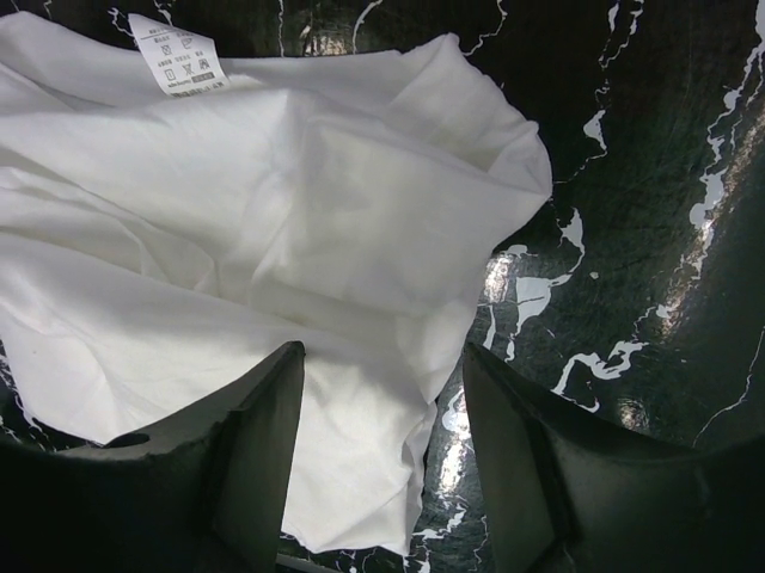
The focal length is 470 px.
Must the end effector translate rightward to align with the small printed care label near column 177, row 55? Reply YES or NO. NO.
